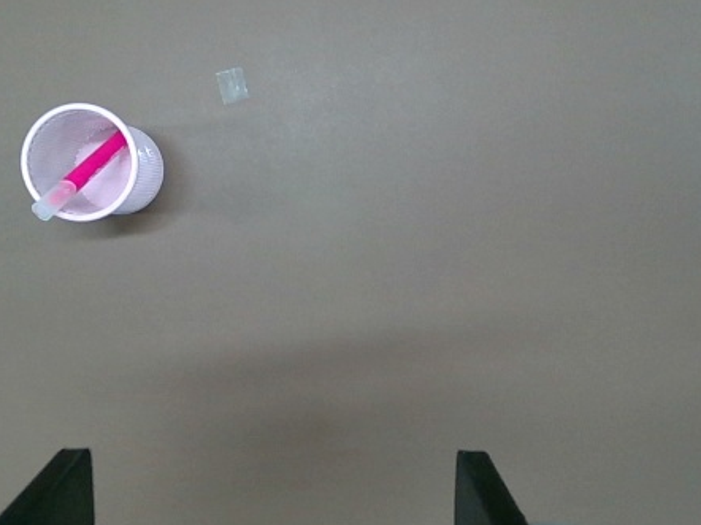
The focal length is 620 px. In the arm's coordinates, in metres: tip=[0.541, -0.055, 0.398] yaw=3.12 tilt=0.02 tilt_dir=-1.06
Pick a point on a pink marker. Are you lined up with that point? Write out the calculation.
Pink marker: pixel (48, 205)
Spot straight below the gripper: (310, 269)
Error right in the picture ≈ -0.188 m
Error up in the picture ≈ 0.066 m
Picture right, in the arm's axes = (cos(yaw), sin(yaw)) = (cos(3.12), sin(3.12)) = (-1.000, 0.022)
Picture up, in the arm's axes = (-sin(yaw), cos(yaw)) = (-0.022, -1.000)
Move = error right × picture right + error up × picture up = -0.188 × (-1.000, 0.022) + 0.066 × (-0.022, -1.000) = (0.187, -0.070) m
Target = tip + move = (0.541, -0.055) + (0.187, -0.070) = (0.728, -0.125) m
Distance to move = √(0.187² + (-0.070)²) = 0.200 m
Lined up (within 0.02 m)? 0.200 ≥ 0.02, so no
